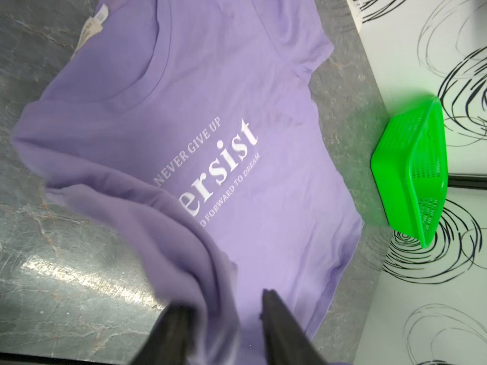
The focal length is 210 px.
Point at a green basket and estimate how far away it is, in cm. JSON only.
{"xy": [409, 159], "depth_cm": 47.0}
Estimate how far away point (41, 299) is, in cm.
19.7
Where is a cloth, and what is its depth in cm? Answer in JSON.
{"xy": [168, 136], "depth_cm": 24.3}
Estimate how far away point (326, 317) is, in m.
0.51
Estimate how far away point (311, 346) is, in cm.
6.3
